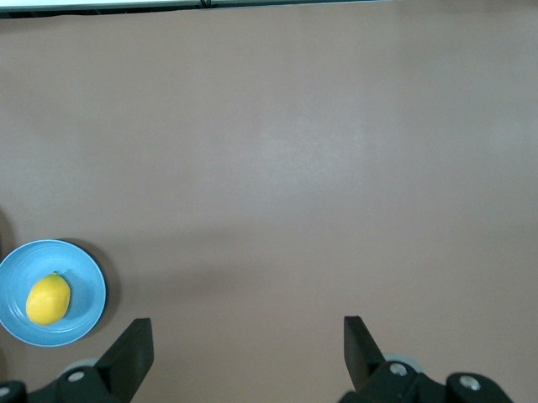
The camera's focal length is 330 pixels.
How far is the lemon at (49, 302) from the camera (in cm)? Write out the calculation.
True span ≈ 7.4 cm
Endpoints: (33, 286), (64, 316)
Span in pixels = √((64 - 33)² + (316 - 286)²) = 43 px
Distance = focal length · true span / span in pixels = 330 · 7.4 / 43 = 56.8 cm
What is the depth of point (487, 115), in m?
0.638
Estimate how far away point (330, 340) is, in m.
0.646
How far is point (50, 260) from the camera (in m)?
0.610
